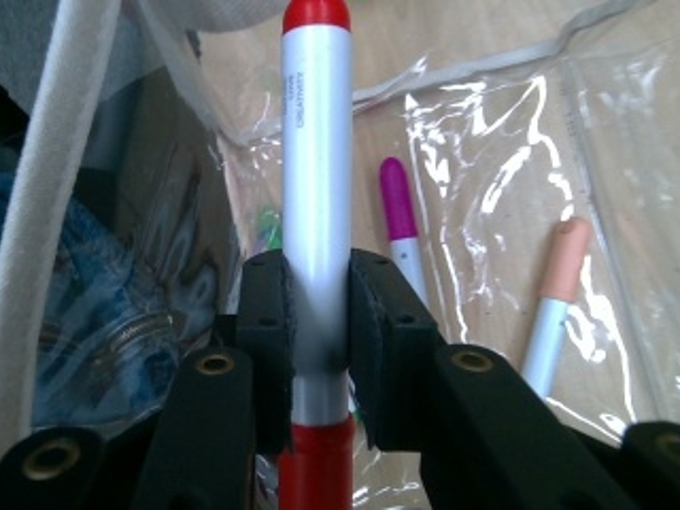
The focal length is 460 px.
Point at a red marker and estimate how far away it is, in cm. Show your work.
Position in the image: (315, 468)
Edges: (285, 255), (349, 255)
Span in the image = 349 - 285 = 64 px
Real span ~ 1.5 cm
Depth = focal length * real span / span in the image = 460 * 1.5 / 64 = 10.8 cm
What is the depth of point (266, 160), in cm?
28.2
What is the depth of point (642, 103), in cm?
25.8
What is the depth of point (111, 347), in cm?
30.1
